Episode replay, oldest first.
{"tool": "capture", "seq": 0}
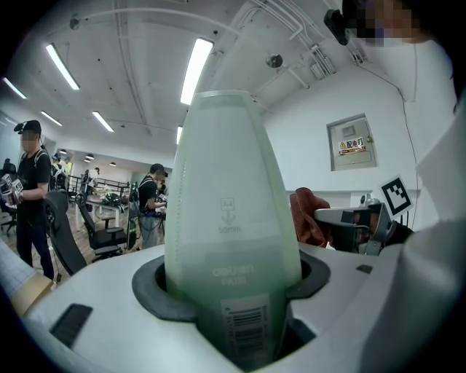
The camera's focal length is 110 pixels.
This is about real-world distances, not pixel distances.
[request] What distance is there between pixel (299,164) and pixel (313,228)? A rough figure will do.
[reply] 1.4 metres
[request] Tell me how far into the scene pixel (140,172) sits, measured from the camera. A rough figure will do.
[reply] 4.0 metres
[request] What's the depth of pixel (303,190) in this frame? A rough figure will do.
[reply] 0.2 metres
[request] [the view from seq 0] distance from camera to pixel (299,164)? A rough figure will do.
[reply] 1.3 metres
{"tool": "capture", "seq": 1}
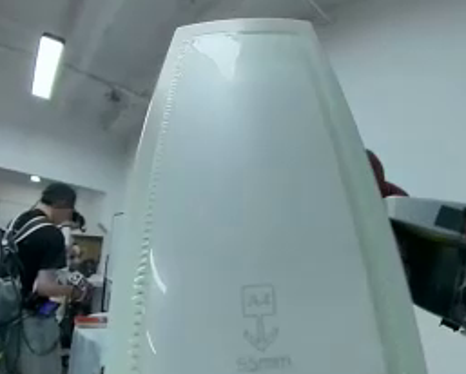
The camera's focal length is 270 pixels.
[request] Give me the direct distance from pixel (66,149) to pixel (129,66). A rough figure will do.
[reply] 1.7 metres
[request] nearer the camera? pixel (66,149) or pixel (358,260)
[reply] Pixel (358,260)
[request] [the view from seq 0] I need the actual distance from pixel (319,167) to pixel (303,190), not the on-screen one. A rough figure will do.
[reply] 1.2 metres
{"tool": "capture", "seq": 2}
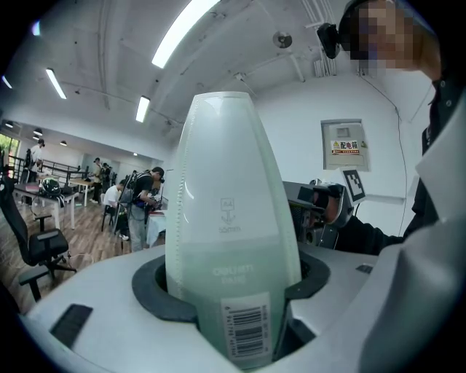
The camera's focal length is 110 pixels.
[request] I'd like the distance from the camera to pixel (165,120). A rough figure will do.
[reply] 2.9 metres
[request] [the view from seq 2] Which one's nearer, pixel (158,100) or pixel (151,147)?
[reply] Pixel (158,100)
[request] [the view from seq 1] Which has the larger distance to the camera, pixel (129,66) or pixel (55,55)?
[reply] Pixel (129,66)
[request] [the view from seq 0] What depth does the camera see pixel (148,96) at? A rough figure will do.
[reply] 2.0 metres
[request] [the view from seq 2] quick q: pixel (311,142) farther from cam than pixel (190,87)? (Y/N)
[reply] N
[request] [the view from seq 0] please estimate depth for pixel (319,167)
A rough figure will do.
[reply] 1.1 metres
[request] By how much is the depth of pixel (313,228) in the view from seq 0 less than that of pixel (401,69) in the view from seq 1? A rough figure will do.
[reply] 1.1 metres
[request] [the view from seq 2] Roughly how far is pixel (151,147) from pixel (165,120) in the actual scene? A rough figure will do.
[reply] 1.2 metres
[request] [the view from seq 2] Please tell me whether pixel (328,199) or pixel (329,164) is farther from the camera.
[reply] Pixel (329,164)
